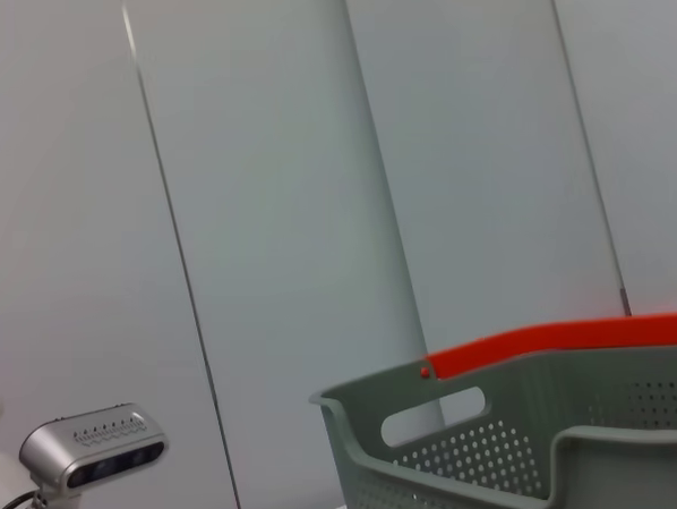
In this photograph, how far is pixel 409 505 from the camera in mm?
405

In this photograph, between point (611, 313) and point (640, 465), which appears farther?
point (611, 313)

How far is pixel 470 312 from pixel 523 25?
0.31 meters

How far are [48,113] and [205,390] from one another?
37.8 centimetres

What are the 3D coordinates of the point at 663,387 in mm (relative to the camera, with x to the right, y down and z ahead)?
(252, 103, 534)

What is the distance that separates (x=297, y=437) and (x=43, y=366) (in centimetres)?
31.7

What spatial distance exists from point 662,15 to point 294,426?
62.9 centimetres

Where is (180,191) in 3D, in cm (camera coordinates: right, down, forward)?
(-19.8, -8.0, 86.4)

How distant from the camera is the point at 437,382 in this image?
59.9cm

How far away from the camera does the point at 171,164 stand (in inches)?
33.95

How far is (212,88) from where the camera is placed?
0.89 m

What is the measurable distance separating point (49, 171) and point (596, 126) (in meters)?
0.60

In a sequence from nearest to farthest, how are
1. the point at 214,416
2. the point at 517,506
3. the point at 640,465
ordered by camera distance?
the point at 640,465, the point at 517,506, the point at 214,416

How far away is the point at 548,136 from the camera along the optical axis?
621mm

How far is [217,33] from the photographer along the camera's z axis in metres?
0.90

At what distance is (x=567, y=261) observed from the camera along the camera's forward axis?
0.62m

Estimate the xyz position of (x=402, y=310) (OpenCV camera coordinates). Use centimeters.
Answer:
(9.0, 7.8, 96.1)

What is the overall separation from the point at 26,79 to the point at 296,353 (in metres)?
0.46

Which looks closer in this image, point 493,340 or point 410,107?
point 493,340

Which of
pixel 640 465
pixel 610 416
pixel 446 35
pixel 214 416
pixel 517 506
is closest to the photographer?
pixel 640 465

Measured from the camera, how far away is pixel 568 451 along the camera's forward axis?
28.0 centimetres

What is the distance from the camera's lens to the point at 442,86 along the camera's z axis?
751 mm
